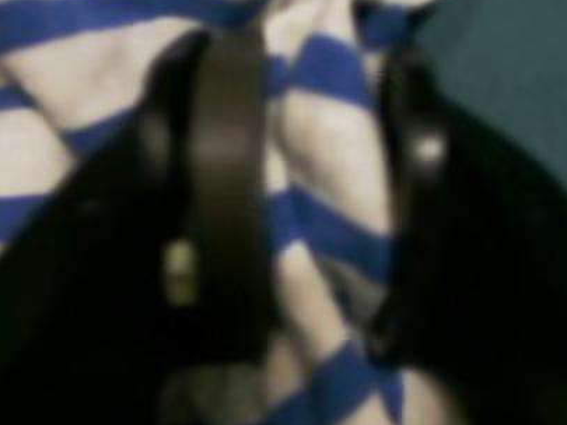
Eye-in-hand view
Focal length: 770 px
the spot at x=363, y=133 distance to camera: 9.5 cm.
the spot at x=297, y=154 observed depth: 9.6 cm.
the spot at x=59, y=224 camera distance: 7.9 cm.
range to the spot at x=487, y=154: 8.6 cm.
